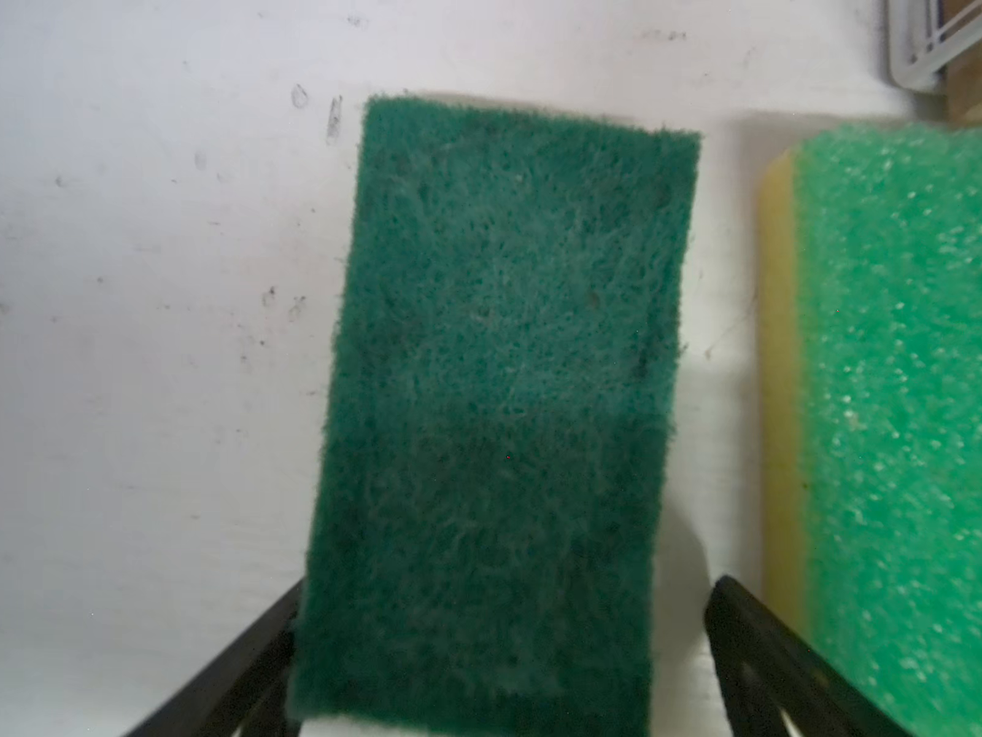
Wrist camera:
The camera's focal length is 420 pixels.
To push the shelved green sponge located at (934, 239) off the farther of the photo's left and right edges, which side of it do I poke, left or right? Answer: right
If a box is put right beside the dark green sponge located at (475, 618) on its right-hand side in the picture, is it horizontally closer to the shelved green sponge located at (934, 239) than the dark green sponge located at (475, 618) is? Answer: yes
